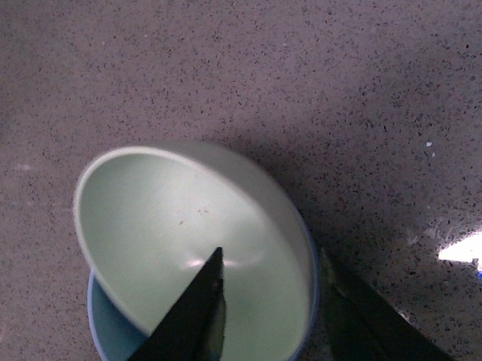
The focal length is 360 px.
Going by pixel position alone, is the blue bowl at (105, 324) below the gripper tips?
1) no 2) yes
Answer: 2) yes
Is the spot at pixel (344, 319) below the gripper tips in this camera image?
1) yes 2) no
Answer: 1) yes
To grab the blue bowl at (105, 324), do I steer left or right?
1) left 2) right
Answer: 1) left
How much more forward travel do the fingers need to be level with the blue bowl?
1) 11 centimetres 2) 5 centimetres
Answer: 2) 5 centimetres
